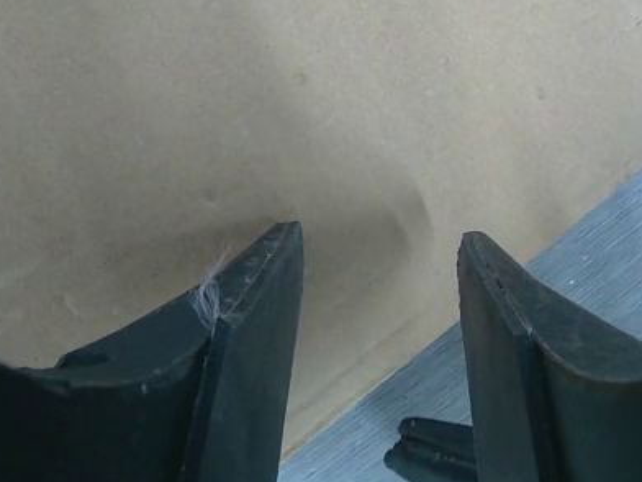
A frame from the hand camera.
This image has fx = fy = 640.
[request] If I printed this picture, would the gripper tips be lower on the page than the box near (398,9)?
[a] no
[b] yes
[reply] b
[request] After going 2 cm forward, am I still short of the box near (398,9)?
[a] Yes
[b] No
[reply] a
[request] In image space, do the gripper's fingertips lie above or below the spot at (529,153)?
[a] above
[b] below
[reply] b
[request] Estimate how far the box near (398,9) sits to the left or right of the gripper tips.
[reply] 0.6 cm right
